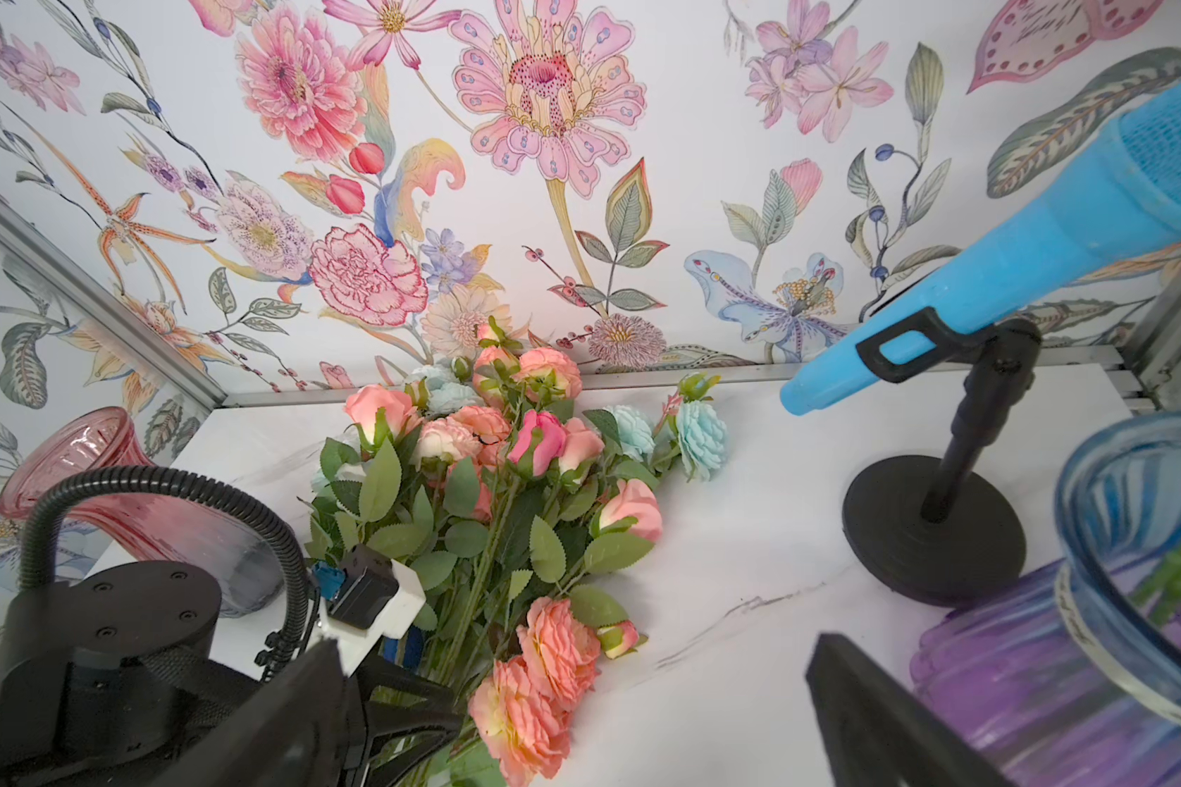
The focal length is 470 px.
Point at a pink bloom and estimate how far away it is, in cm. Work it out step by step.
Location: (549, 77)
Opposite edges: (462, 104), (643, 91)
Span in pixels = √((643 − 462)² + (104 − 91)²) = 181 px
Physical span ≈ 14.7 cm
Depth = focal length × physical span / span in pixels = 470 × 14.7 / 181 = 38.2 cm
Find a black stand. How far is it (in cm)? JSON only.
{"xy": [935, 535], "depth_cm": 34.7}
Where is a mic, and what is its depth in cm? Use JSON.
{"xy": [1108, 221], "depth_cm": 17.0}
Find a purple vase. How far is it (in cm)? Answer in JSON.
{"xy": [1090, 747], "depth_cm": 19.9}
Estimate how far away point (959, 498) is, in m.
0.356
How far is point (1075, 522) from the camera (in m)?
0.155
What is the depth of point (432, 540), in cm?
40.0
